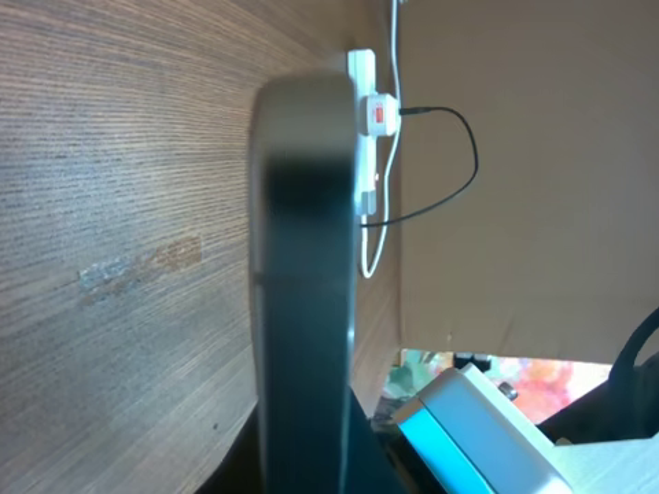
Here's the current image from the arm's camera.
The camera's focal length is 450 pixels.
Operator: Which way is the phone at (455,442), left or right of the gripper jaws?
Robot: right
Operator: What's the approach-axis offset to the phone at (455,442) from the fingertips (cm)?
Robot: 0.7 centimeters
